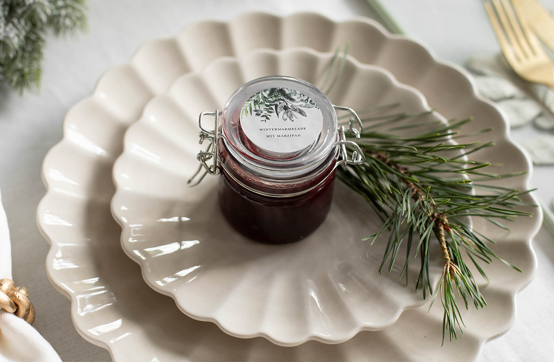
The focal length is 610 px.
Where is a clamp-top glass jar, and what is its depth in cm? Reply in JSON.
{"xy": [277, 157], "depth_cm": 30.1}
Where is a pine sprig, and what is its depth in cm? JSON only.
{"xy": [430, 200], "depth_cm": 32.9}
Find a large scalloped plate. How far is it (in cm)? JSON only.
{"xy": [153, 312], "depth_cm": 32.3}
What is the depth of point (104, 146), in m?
0.370
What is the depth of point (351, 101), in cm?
38.4
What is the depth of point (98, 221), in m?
0.345
